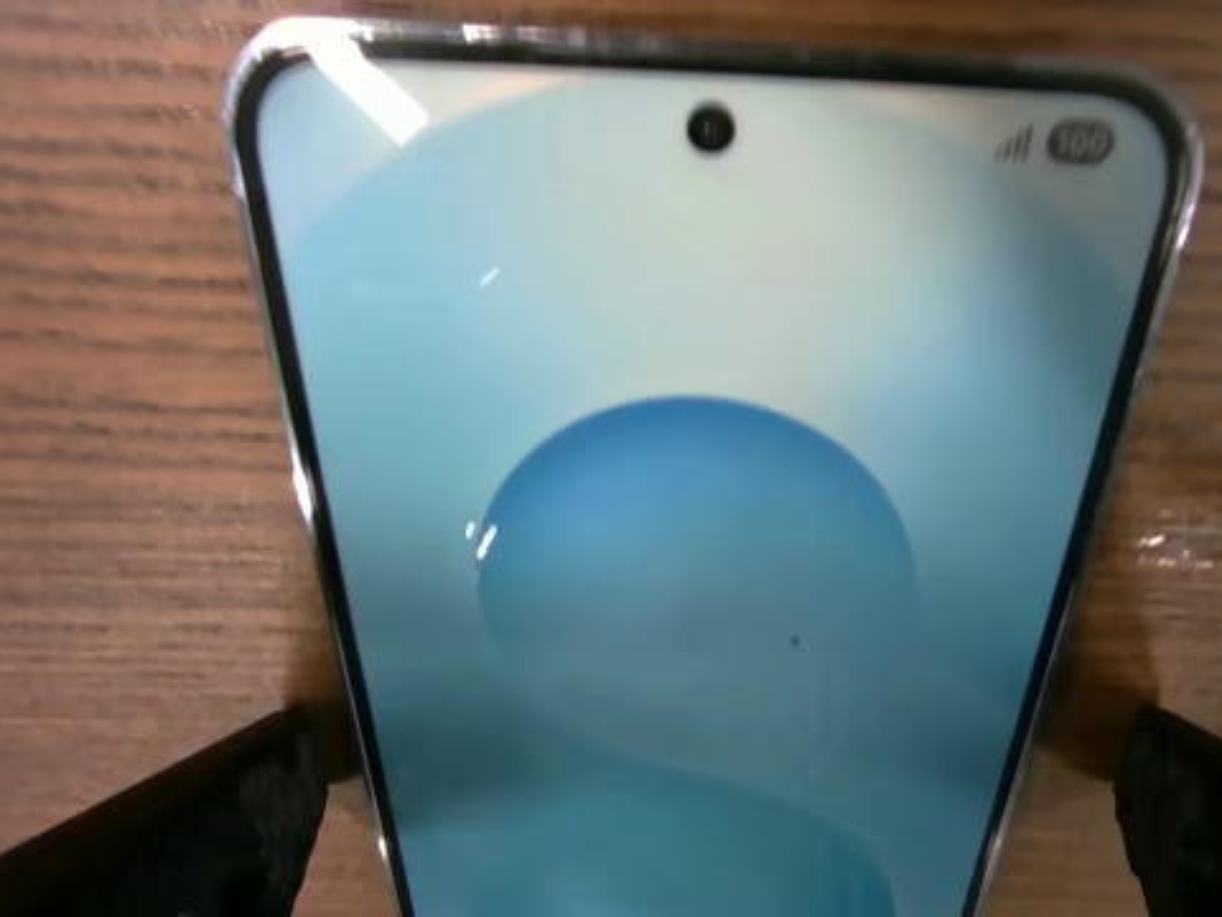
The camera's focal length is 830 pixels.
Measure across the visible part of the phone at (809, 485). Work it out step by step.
True span ≈ 7.7 cm
Edge pixels: (296, 463), (1097, 498)
Span in the image = √((1097 - 296)² + (498 - 463)²) = 802 px
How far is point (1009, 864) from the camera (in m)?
0.11
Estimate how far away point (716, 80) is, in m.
0.06
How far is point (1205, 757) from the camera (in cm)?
8.0
